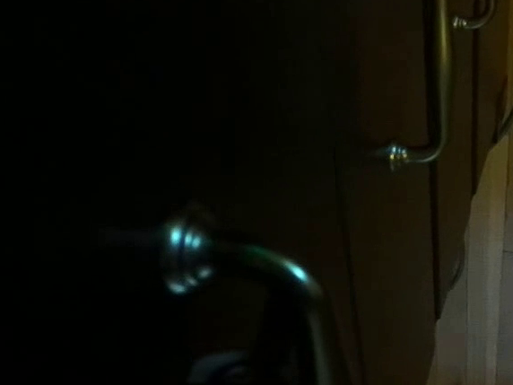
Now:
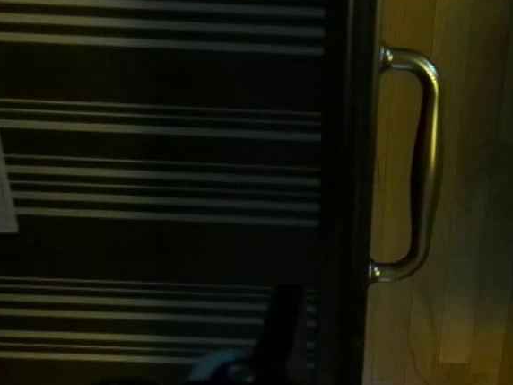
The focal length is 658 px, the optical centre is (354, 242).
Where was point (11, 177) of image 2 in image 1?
hidden
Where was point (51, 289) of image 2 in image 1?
out of view
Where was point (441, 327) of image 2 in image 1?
out of view
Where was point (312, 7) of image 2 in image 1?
out of view
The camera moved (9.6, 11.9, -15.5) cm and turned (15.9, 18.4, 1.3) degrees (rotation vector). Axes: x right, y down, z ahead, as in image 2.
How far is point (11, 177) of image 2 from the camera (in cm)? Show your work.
Match in image 1: hidden, so can't triangulate
Depth ≈ 34.2 cm
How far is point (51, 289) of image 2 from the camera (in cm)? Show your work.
Match in image 1: out of view, so can't triangulate
Depth ≈ 36.5 cm
